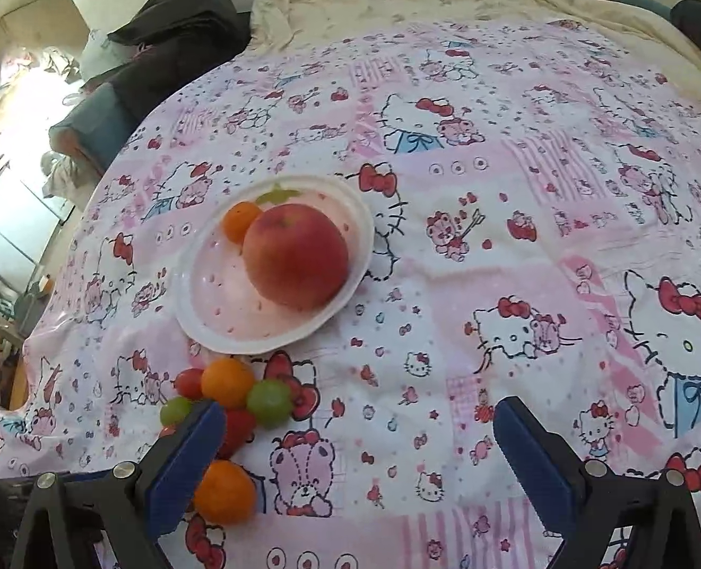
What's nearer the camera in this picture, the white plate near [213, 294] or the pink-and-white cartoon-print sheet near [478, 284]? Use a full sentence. Checking the white plate near [213, 294] against the pink-and-white cartoon-print sheet near [478, 284], the one with less depth is the pink-and-white cartoon-print sheet.
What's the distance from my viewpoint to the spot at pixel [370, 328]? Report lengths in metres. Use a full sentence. Measured from the camera, the spot at pixel [370, 328] is 0.236 metres away.
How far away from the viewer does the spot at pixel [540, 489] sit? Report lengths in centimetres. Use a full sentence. Measured from the camera, the spot at pixel [540, 489] is 6.5 centimetres away.
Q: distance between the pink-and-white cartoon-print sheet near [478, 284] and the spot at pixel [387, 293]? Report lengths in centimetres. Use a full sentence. The Euclidean distance from the pink-and-white cartoon-print sheet near [478, 284] to the spot at pixel [387, 293] measures 7.1 centimetres.
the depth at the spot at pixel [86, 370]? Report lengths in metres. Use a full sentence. From where the picture was taken, the spot at pixel [86, 370] is about 0.268 metres away.
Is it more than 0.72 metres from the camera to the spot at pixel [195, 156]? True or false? False
